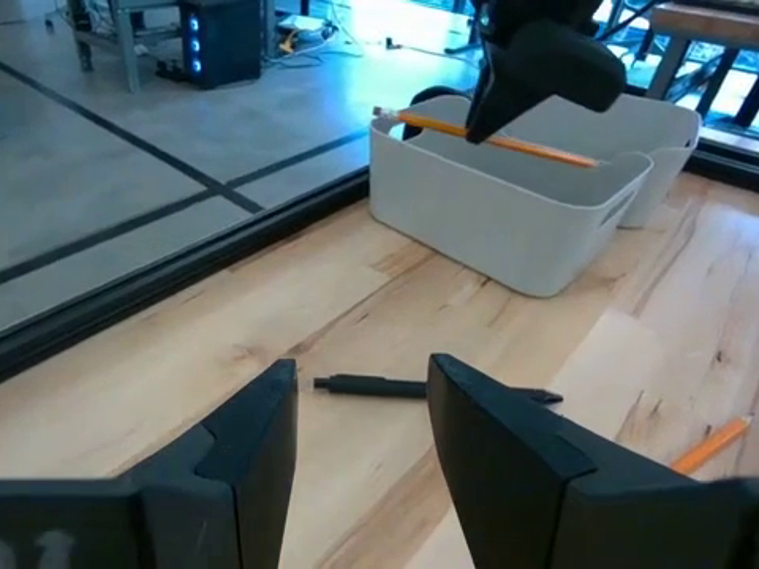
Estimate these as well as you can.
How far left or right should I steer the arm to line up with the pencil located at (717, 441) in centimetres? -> 21.5 centimeters right.
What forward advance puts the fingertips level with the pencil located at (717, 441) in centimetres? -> About 14.1 centimeters.
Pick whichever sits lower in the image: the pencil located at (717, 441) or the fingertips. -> The pencil located at (717, 441).
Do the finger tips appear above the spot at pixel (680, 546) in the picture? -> Yes.
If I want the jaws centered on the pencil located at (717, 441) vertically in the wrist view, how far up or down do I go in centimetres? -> 12.1 centimeters down.
